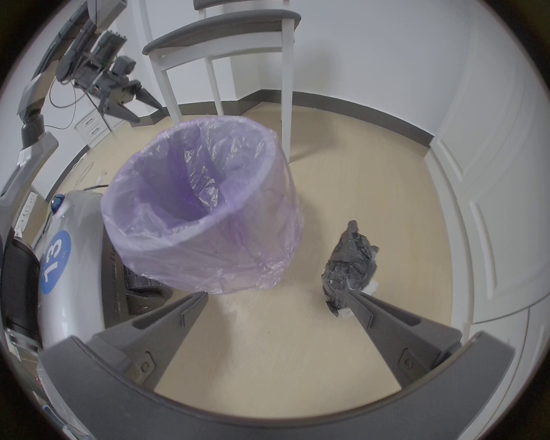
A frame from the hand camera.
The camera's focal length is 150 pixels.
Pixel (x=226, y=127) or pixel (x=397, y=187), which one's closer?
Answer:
Pixel (x=226, y=127).
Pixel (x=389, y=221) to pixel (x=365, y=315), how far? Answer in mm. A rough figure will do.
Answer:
Around 416 mm.
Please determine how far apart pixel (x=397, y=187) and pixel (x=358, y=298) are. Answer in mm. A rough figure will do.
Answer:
Around 557 mm.
